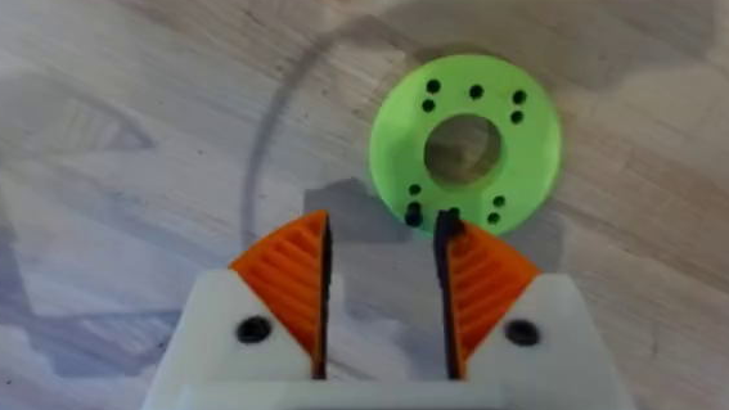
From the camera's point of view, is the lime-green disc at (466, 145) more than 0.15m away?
Yes.
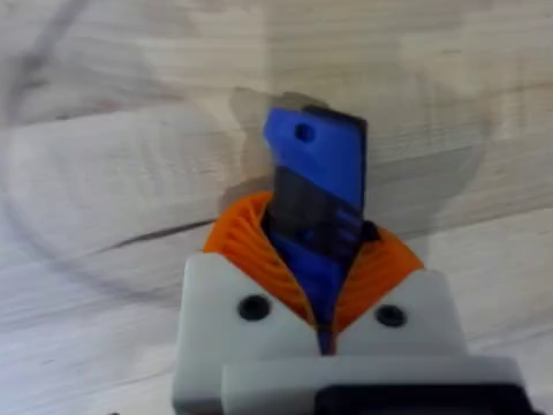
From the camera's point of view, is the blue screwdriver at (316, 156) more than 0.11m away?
Yes.
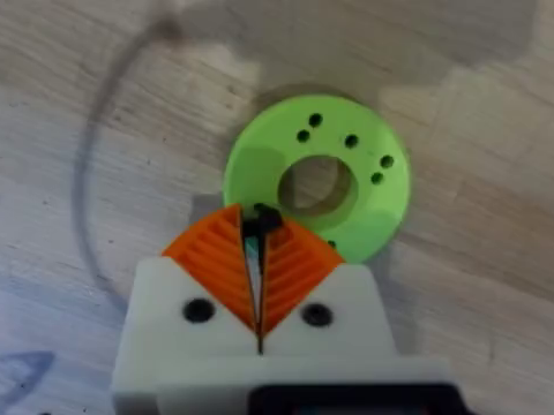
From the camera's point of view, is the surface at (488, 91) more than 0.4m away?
No.
